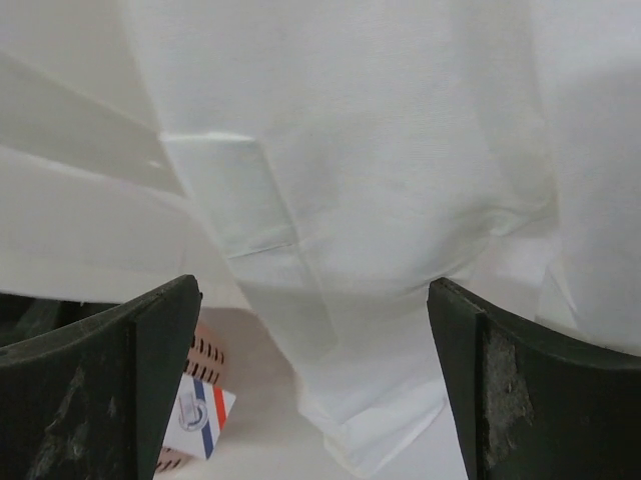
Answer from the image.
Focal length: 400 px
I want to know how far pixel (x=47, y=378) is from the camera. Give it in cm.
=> around 6.9 centimetres
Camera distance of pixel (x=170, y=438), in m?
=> around 0.272 metres
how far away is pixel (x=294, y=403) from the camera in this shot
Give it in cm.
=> around 42.9 centimetres
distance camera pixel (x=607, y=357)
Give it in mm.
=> around 72 millimetres
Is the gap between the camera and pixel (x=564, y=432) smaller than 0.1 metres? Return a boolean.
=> true
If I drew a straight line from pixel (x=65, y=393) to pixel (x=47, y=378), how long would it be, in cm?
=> around 0.6 centimetres
